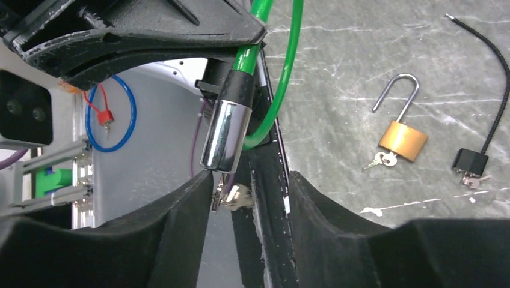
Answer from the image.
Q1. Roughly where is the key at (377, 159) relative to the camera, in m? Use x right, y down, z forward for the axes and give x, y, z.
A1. (0.192, 0.027, 0.422)

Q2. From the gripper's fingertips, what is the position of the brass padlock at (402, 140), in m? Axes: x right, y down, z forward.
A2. (0.225, -0.022, 0.249)

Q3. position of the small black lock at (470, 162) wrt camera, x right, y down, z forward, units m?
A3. (0.292, 0.027, 0.359)

